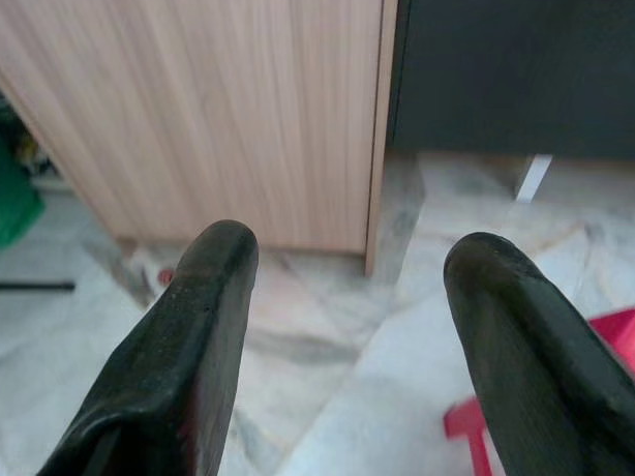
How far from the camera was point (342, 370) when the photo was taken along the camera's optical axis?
2.566 feet

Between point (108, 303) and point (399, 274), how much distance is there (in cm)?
62.5

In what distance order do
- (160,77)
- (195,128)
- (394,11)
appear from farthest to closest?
(195,128) > (160,77) > (394,11)

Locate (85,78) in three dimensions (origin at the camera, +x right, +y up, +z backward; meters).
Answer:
(-0.329, 0.226, -0.591)

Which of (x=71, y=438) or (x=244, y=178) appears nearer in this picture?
(x=71, y=438)

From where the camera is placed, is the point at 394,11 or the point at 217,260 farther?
the point at 394,11

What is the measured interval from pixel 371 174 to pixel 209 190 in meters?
0.291

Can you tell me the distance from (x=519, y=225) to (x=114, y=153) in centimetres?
86.7

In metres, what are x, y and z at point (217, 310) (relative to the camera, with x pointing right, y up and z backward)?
(-0.016, -0.012, -0.069)

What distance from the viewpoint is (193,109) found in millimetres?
615

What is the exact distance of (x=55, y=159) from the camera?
720 mm

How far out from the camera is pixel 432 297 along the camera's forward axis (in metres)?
0.869

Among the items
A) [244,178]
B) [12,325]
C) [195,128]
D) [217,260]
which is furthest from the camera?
[12,325]

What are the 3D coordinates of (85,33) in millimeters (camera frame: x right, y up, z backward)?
(-299, 263, -537)

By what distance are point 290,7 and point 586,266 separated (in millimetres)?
814

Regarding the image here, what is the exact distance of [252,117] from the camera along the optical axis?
24.24 inches

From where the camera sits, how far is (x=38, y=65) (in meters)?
0.584

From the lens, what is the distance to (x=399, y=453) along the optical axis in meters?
0.691

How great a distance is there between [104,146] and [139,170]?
0.064 m

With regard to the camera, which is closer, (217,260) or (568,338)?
(568,338)

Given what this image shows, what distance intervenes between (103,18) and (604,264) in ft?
3.364

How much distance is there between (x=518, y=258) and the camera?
0.281 feet

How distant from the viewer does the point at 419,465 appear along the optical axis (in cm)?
67.8
